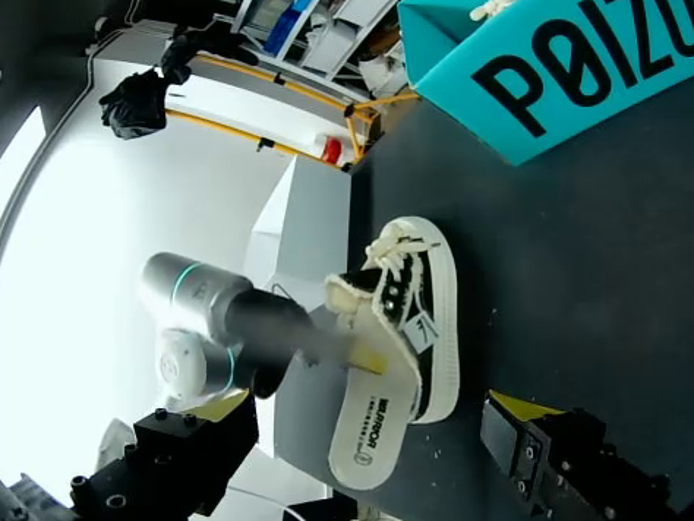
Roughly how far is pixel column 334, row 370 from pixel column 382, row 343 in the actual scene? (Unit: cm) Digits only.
27.3
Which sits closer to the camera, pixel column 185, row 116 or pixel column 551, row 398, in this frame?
pixel column 551, row 398
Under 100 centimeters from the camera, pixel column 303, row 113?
Nope
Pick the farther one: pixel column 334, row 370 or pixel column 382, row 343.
pixel column 334, row 370
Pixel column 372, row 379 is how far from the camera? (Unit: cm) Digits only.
29.6
